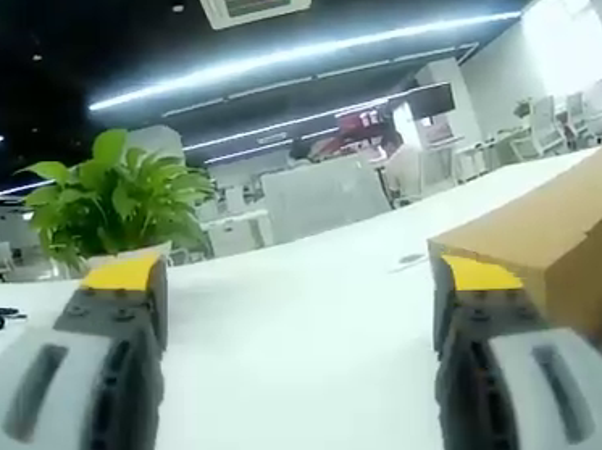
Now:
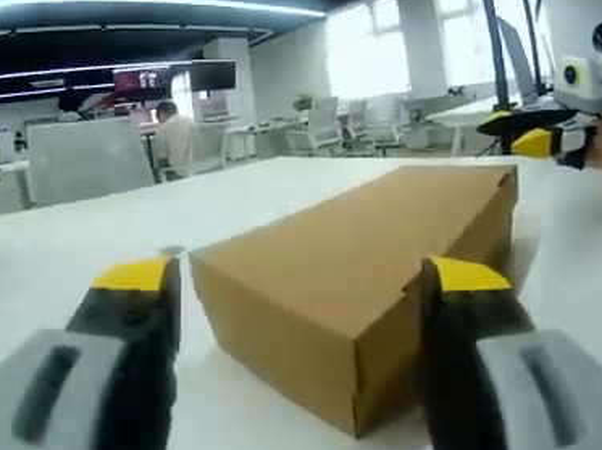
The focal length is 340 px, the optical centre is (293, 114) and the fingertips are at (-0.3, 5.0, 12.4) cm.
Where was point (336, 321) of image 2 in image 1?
[531, 261]
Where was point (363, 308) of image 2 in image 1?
[553, 250]
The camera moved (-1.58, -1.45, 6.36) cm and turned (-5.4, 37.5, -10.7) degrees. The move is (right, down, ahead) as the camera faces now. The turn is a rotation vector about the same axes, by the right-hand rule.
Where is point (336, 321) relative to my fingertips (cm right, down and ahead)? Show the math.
In image 1: (531, 261)
Lens distortion: too large to triangulate
Depth by eye ≈ 13.1 cm
Right of the camera ≈ 1.9 cm
Down from the camera ≈ 9.3 cm
Offset = (right, down, depth) − fingertips = (1.9, 9.3, 13.1) − (-0.3, 5.0, 12.4) = (2.2, 4.3, 0.7) cm
Between the fingers? no
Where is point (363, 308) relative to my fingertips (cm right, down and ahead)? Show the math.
In image 1: (553, 250)
Lens distortion: too large to triangulate
Depth by eye ≈ 13.7 cm
Right of the camera ≈ 3.3 cm
Down from the camera ≈ 9.0 cm
Offset = (right, down, depth) − fingertips = (3.3, 9.0, 13.7) − (-0.3, 5.0, 12.4) = (3.6, 4.0, 1.3) cm
Between the fingers? no
